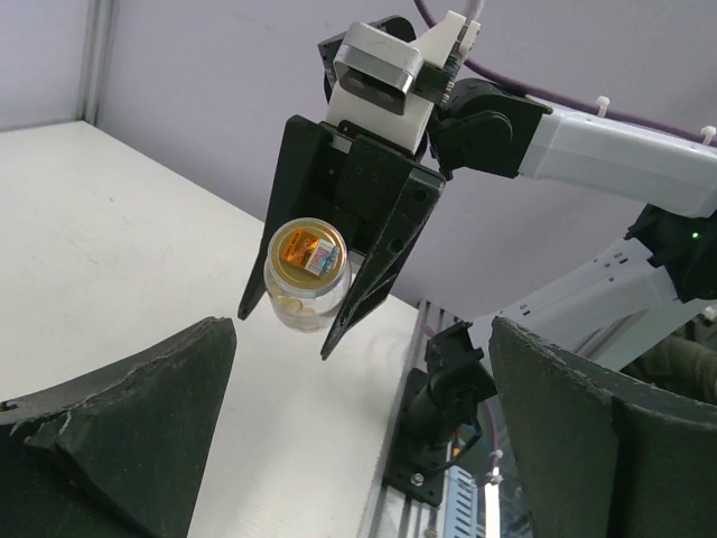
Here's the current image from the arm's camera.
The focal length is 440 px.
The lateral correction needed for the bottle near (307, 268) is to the left.
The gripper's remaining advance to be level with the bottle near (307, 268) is 0.061 m.
